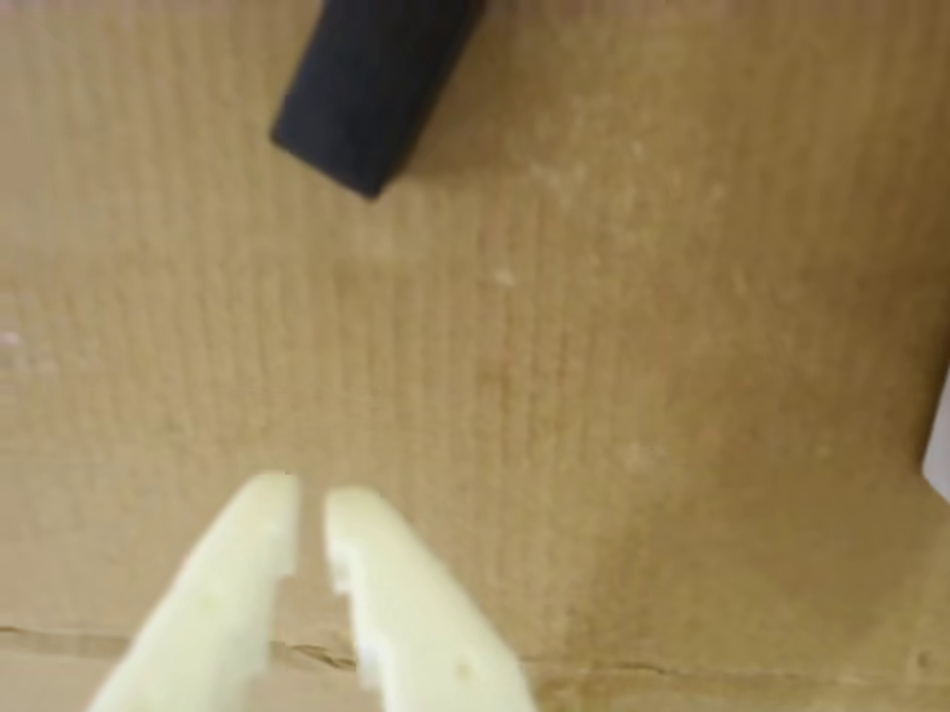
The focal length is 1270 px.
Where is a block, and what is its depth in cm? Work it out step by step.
Pixel: (373, 82)
Edge pixels: (310, 40), (434, 104)
Span in pixels = √((434 − 310)² + (104 − 40)²) = 140 px
Actual span ≈ 1.5 cm
Distance from the camera = focal length × actual span ÷ span in pixels = 1270 × 1.5 ÷ 140 = 13.6 cm
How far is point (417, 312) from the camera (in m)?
0.17
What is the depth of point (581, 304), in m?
0.17
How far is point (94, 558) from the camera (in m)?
0.19
